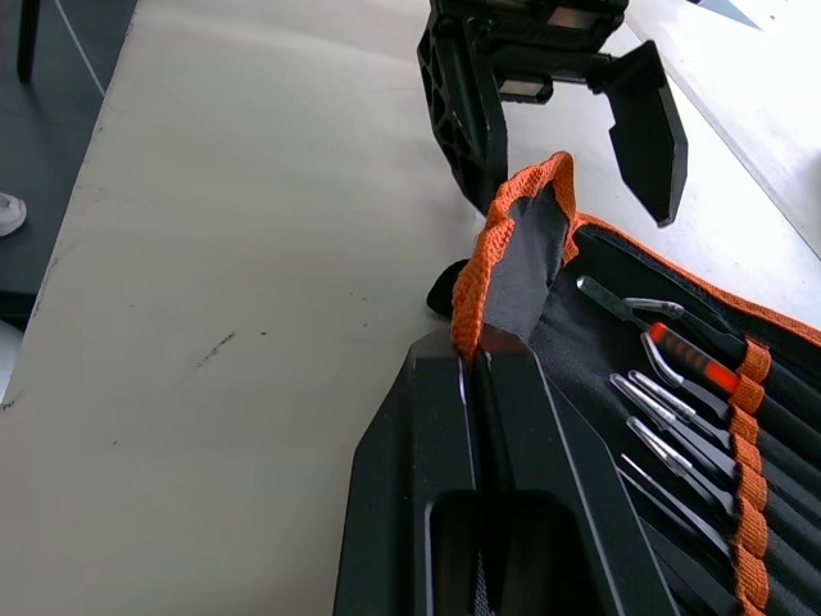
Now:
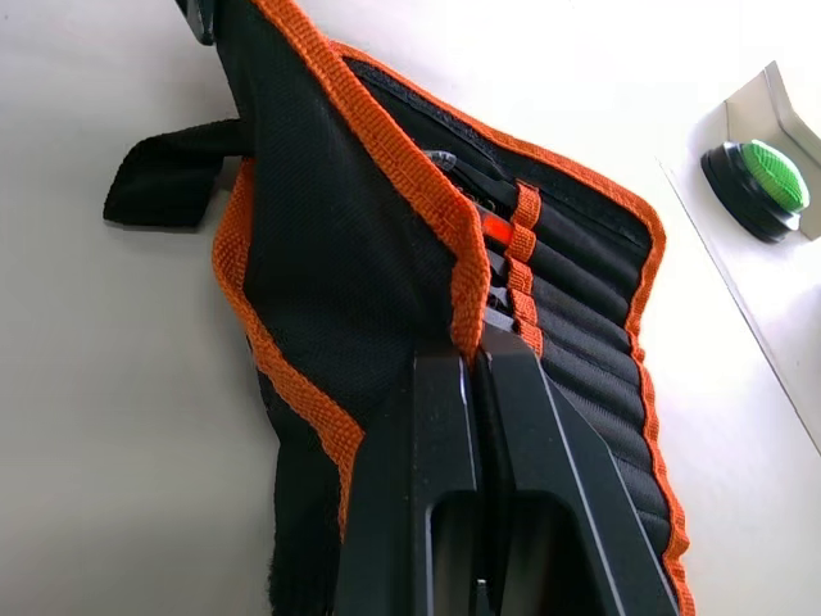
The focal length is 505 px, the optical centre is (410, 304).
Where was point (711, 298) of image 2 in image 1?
out of view
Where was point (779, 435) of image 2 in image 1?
out of view
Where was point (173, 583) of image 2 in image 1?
out of view
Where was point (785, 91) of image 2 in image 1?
out of view
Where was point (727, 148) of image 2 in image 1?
out of view
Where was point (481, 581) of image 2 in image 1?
on the gripper
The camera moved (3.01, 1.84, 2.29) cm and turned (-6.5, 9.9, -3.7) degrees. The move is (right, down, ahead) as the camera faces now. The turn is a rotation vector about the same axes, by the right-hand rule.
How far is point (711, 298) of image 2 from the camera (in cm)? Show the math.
In image 1: out of view, so can't triangulate
Depth by eye ≈ 24.4 cm
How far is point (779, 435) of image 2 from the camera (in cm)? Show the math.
In image 1: out of view, so can't triangulate
Depth by eye ≈ 20.8 cm
